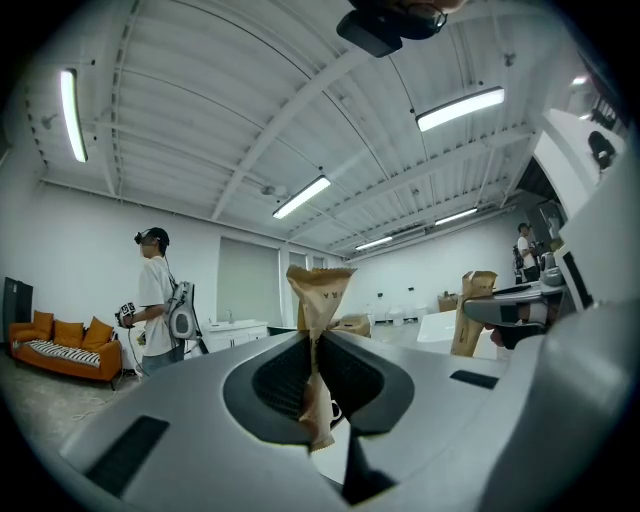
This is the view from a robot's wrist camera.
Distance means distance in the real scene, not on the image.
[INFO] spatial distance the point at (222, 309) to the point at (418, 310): 498 cm
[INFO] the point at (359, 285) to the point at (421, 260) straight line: 228 cm
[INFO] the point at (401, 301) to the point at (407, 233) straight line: 218 cm
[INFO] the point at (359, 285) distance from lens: 534 cm
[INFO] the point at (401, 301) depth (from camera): 440 cm
